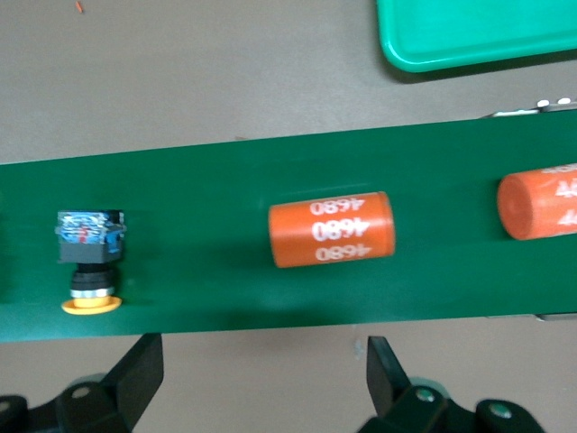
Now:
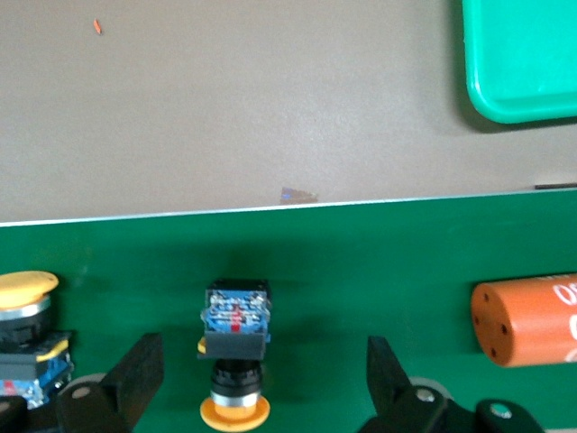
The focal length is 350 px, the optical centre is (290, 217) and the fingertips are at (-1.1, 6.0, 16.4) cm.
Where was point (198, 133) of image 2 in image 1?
[163, 93]
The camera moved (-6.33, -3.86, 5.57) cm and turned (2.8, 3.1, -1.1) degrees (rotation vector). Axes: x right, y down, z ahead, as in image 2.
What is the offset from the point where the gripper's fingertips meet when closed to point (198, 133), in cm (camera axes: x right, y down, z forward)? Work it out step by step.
In image 1: (163, 93)
Lens distortion: small
With the camera's turn undone = (163, 93) rotated by (-2.8, -3.1, 1.1) degrees = (146, 107)
Shift in x = 146 - 198 = -52 px
Pixels from centre = 146 - 290 = -144 px
Depth = (focal length · move right - pixels from centre · move ahead) / shift = (350 · (-6.33) - (-144) · 5.57) / (-52) = (-2215.5 - (-802.08)) / (-52) = -1413.42 / (-52) = 27.2 cm
Right of the camera = (x - centre x) · depth / focal length = (198 - 290) · 27.2 / 350 = -7.1 cm
Down from the camera = (y - centre y) · depth / focal length = (133 - 217) · 27.2 / 350 = -6.5 cm
From the fingertips = (right, down, depth) - fingertips = (-7.1, -6.5, 27.2) - (-1.1, 6.0, 16.4) = (-6.0, -12.5, 10.8) cm
Between the fingers? no
